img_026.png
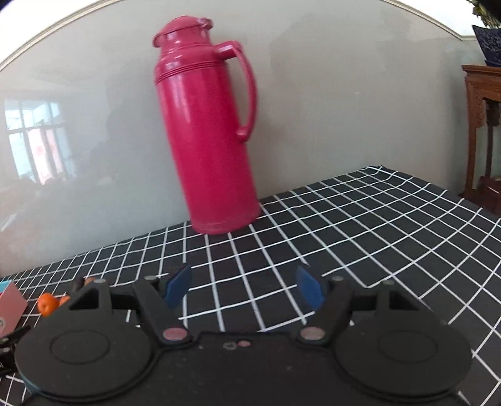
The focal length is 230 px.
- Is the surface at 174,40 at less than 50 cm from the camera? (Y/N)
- Y
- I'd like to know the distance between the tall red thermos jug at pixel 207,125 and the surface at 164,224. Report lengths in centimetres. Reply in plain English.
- approx 24.5 cm
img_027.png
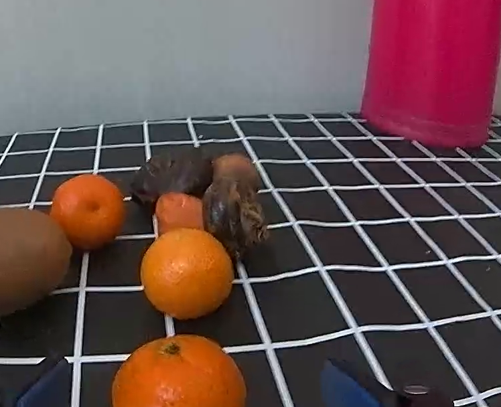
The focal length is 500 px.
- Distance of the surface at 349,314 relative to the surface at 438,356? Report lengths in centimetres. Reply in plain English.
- Approximately 4.5 cm.
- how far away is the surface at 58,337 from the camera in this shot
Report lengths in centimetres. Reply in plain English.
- Roughly 19.1 cm from the viewpoint.
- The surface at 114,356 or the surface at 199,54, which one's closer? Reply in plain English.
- Looks like the surface at 114,356.
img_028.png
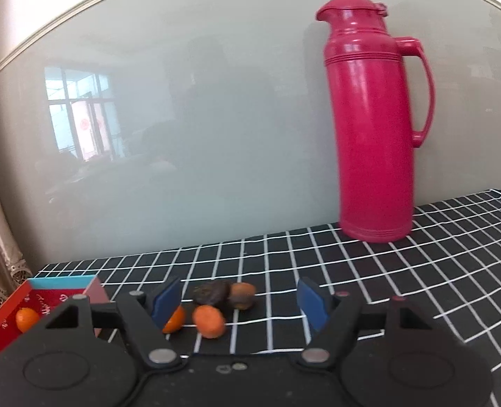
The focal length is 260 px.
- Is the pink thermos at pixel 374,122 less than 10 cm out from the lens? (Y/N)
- N
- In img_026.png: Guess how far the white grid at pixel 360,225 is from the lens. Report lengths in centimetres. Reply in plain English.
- It's about 32.1 cm away.
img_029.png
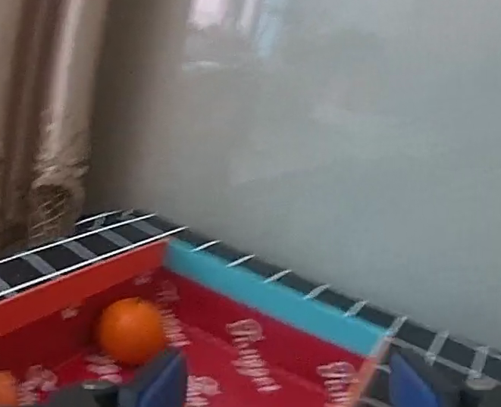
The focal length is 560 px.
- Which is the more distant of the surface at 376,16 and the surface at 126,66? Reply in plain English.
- It's the surface at 126,66.
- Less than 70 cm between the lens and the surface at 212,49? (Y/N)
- Y
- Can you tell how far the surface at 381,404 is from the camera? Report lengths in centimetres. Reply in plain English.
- I'd say 34.9 cm.
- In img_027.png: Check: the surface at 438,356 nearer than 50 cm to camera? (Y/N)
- Y
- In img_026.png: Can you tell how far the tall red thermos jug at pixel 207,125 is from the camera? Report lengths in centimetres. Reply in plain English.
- 32.9 cm.
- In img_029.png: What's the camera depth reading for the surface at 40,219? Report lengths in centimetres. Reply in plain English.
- I'd estimate 60.9 cm.
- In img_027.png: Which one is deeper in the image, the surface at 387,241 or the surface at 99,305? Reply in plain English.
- The surface at 387,241 is farther.
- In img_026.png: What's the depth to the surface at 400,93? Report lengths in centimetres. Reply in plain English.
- Maybe 50.5 cm.
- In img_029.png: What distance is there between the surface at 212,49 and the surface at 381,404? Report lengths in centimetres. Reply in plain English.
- Close to 39.2 cm.
